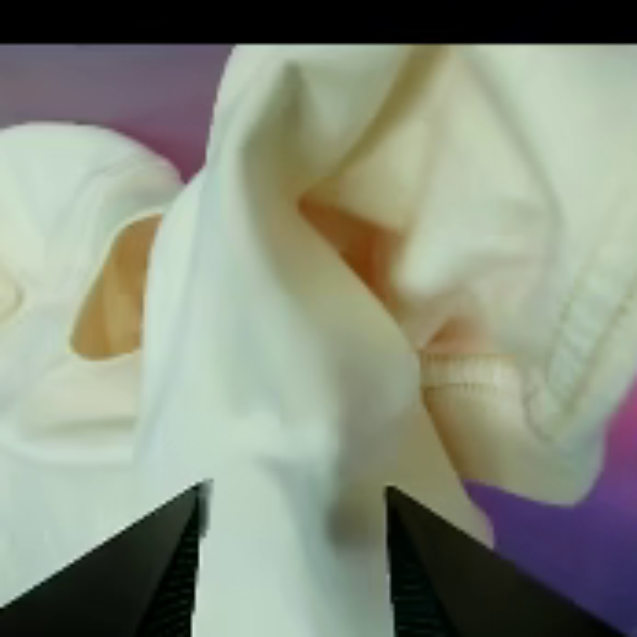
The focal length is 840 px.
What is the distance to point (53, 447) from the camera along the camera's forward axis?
299mm

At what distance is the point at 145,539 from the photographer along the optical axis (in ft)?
0.44

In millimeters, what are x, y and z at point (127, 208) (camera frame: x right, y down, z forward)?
(-60, -34, 265)

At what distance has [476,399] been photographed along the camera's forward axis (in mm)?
181

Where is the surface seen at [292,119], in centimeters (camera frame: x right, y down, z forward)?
(-0.5, -3.4, 14.9)

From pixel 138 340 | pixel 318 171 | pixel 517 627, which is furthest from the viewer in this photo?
pixel 138 340

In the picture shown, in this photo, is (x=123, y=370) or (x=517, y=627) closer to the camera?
(x=517, y=627)

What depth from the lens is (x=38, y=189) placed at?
33.1 cm

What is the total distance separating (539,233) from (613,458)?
0.200 feet

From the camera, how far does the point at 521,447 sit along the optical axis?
176 millimetres

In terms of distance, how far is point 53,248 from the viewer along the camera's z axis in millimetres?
331

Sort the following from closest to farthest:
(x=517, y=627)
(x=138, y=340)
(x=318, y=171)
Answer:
1. (x=517, y=627)
2. (x=318, y=171)
3. (x=138, y=340)

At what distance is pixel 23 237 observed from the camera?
1.154ft

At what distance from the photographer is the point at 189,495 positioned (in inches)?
6.22

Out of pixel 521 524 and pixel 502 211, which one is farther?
pixel 521 524

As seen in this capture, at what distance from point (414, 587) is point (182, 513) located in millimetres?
43

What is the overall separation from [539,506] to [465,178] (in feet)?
0.28

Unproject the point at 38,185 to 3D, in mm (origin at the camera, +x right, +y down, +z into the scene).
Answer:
(-109, -51, 331)

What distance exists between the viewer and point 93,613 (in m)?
0.11

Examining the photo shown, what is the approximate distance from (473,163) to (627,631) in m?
0.11

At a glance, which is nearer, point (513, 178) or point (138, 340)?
point (513, 178)

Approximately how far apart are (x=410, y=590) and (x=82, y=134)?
222 millimetres
